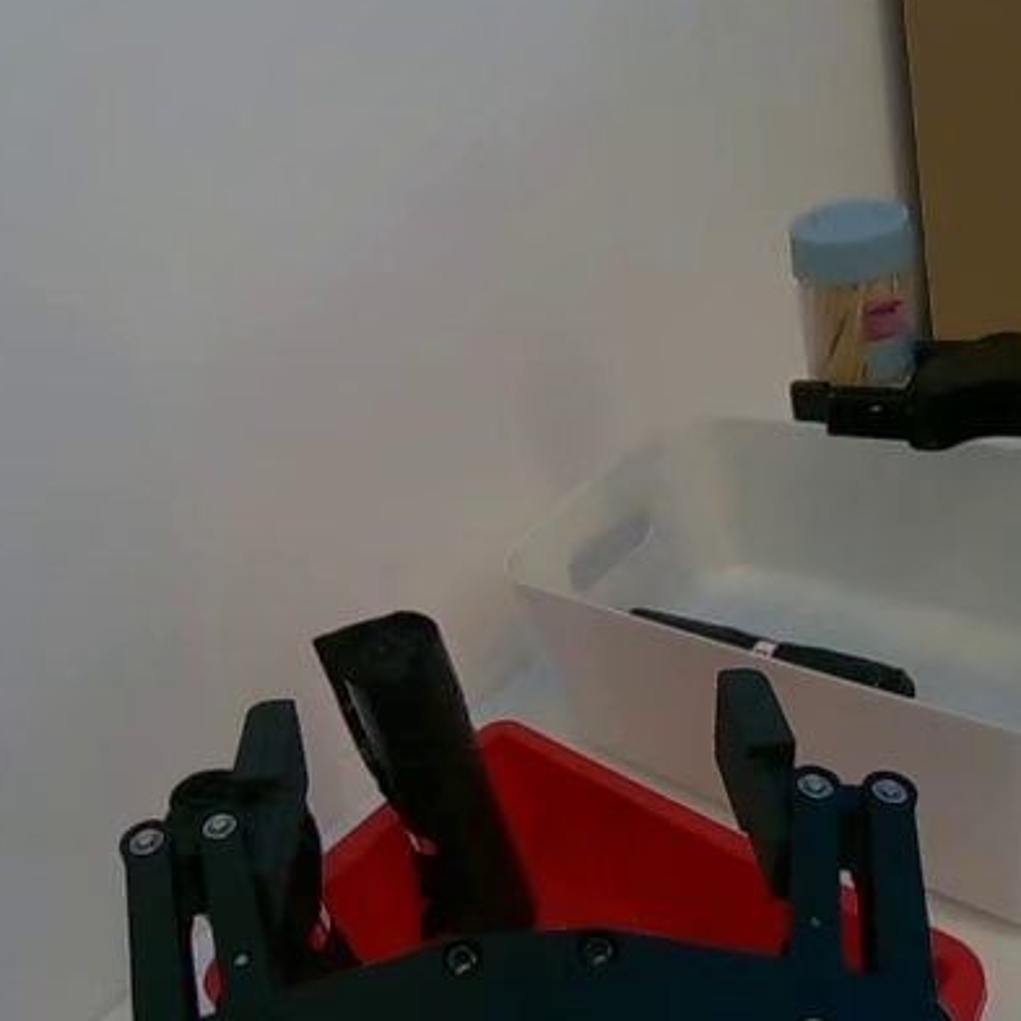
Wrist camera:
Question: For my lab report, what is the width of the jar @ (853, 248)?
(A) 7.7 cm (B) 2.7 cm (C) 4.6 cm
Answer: (C) 4.6 cm

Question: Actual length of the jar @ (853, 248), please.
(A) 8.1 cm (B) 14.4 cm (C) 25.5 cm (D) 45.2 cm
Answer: (A) 8.1 cm

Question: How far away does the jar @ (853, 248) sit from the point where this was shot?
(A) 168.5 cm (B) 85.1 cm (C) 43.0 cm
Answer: (C) 43.0 cm

